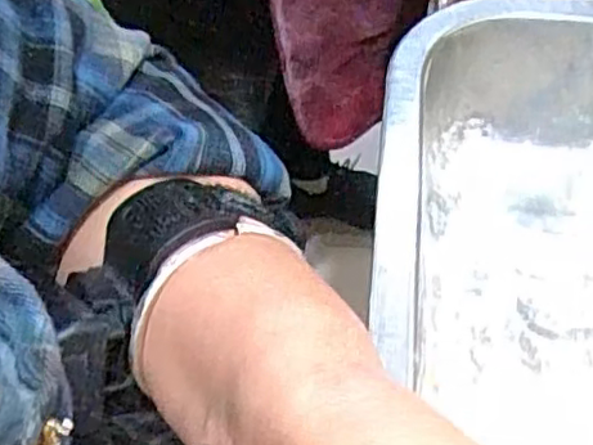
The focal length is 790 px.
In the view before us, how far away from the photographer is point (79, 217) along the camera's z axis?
0.836 ft

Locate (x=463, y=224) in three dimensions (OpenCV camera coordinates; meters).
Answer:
(0.070, 0.000, 0.337)

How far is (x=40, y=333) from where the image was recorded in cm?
17.9

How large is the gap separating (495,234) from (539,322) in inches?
1.63

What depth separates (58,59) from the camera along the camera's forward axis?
0.254m

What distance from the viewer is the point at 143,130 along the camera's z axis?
0.862 ft

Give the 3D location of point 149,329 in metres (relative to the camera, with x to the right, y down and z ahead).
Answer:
(-0.042, 0.030, 0.223)

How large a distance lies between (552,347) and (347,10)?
0.472 metres

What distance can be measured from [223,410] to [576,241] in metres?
0.197

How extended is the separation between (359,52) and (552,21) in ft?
1.449

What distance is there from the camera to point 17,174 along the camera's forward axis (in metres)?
0.244

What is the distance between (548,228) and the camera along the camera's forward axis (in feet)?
1.100

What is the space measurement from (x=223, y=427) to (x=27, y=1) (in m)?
0.155

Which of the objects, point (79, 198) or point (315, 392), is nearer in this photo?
point (315, 392)

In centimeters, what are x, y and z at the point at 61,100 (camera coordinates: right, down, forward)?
(-7.7, -4.0, 25.3)

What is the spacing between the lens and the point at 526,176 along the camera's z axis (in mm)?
347

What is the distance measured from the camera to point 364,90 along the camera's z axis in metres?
0.765

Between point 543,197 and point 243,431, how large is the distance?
0.209 m

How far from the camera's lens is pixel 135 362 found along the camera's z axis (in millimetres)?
230
